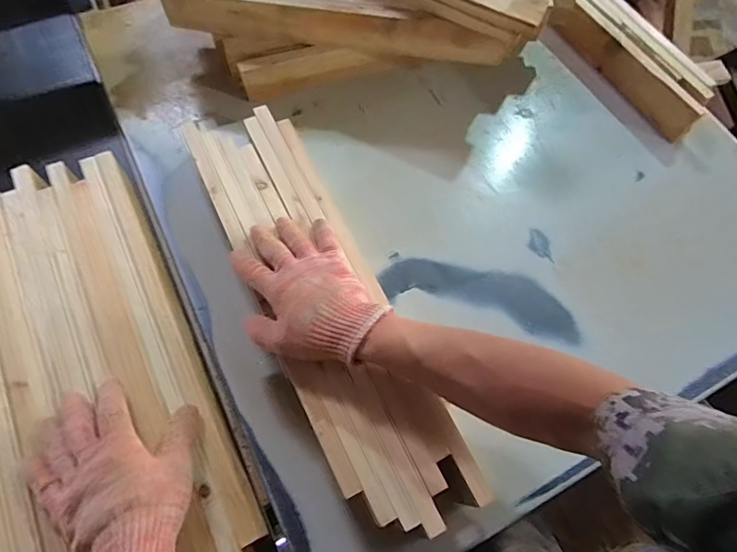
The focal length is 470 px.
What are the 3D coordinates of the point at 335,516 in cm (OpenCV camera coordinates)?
(-3.4, 25.0, 48.7)

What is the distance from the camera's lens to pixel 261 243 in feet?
1.684

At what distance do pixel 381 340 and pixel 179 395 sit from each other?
8.55 inches

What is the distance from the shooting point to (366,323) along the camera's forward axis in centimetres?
44.7

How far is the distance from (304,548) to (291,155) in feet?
1.451

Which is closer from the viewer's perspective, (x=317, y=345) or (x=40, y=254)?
(x=317, y=345)

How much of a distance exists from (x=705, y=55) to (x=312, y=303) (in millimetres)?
1245

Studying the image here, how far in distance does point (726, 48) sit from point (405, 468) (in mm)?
1307

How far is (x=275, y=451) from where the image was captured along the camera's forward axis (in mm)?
506

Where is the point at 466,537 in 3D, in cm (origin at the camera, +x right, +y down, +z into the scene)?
(10.2, 27.2, 48.8)

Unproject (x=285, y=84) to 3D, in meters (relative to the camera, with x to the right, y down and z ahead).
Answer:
(-0.119, -0.275, 0.674)

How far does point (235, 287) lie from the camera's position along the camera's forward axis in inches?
22.13

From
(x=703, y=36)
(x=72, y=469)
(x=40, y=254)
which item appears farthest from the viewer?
(x=703, y=36)

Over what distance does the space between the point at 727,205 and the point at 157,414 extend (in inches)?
32.92

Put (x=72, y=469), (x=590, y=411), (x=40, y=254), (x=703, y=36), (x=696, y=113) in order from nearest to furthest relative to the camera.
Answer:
(x=590, y=411), (x=72, y=469), (x=40, y=254), (x=696, y=113), (x=703, y=36)

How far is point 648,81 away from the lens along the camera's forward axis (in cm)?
70.2

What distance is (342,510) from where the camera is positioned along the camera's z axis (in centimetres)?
49.0

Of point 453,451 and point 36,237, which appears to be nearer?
point 453,451

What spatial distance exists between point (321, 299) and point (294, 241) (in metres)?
0.091

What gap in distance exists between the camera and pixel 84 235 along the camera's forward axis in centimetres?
54.2

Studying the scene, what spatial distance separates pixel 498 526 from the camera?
503 mm

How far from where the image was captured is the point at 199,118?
2.202ft

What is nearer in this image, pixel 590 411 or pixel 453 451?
pixel 590 411
